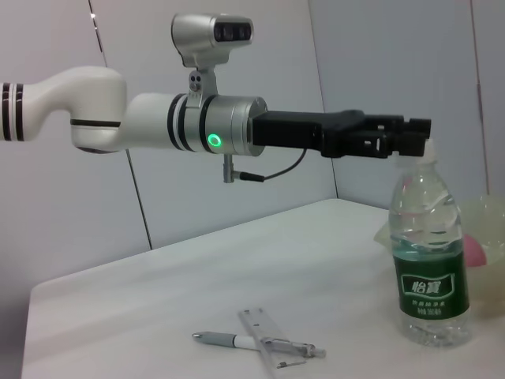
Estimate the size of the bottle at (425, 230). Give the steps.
Real size ≈ 16.8 cm
Edges: (416, 159), (441, 346)
Size in the image = √((441 − 416)² + (346 − 159)²) = 189 px
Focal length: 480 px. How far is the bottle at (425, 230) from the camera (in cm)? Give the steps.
Depth = focal length × real size ÷ size in the image = 480 × 16.8 ÷ 189 = 42.7 cm
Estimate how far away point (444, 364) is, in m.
0.399
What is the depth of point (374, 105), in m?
0.830
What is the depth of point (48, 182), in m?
0.804
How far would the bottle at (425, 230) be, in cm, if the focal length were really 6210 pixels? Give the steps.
Depth = focal length × real size ÷ size in the image = 6210 × 16.8 ÷ 189 = 552.0 cm
